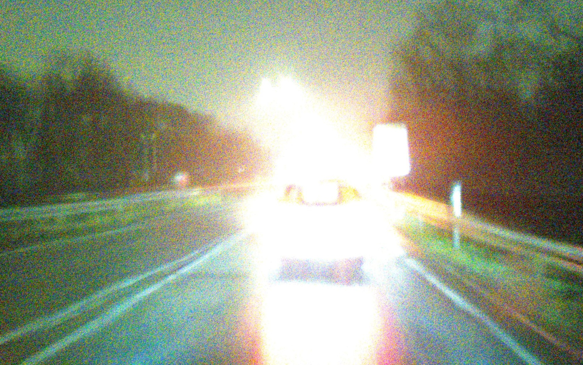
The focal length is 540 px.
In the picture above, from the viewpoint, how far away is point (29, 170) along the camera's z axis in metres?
38.5

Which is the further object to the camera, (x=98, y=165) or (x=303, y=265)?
(x=98, y=165)

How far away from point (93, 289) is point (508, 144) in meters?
13.8

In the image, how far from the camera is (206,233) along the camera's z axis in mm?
14487

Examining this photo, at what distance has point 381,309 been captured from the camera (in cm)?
645

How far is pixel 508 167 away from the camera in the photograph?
55.6 feet

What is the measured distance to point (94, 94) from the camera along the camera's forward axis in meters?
44.0

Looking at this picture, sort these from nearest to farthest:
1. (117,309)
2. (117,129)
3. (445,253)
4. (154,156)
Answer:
(117,309)
(445,253)
(117,129)
(154,156)

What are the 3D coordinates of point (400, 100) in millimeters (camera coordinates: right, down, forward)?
(8007, -5729, 39579)

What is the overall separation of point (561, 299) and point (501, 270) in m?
2.01

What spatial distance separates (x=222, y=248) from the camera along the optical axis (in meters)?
11.5

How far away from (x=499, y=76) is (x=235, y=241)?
12377 millimetres

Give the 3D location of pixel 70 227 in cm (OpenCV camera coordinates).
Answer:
(-635, 124, 1545)

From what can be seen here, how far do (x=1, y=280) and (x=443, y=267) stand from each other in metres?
7.10

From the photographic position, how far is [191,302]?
22.2ft

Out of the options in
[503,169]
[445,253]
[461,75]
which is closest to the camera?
[445,253]

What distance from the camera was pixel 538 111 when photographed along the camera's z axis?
16.3 meters

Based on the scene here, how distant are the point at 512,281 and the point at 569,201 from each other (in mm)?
6548

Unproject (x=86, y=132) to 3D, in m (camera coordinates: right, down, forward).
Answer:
(-16.73, -3.87, 43.89)

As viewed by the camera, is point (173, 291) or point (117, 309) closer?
point (117, 309)

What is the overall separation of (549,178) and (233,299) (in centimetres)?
1527

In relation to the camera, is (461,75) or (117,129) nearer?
(461,75)

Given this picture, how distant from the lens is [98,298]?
6980 mm
